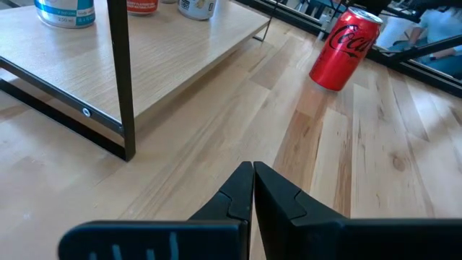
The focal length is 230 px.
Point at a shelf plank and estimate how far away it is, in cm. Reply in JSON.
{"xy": [180, 45], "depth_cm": 28.2}
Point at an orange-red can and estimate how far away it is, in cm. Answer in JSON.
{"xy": [143, 10], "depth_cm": 30.1}
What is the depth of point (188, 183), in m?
0.202
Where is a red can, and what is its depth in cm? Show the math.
Pixel: (354, 35)
Edges: (327, 37), (362, 59)
Size in the image = √((362 - 327)² + (59 - 37)²) = 41 px
Physical size ≈ 6.3 cm
Distance from the camera = focal length × physical size / size in the image = 230 × 6.3 / 41 = 35.3 cm
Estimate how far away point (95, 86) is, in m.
0.191
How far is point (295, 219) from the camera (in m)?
0.058
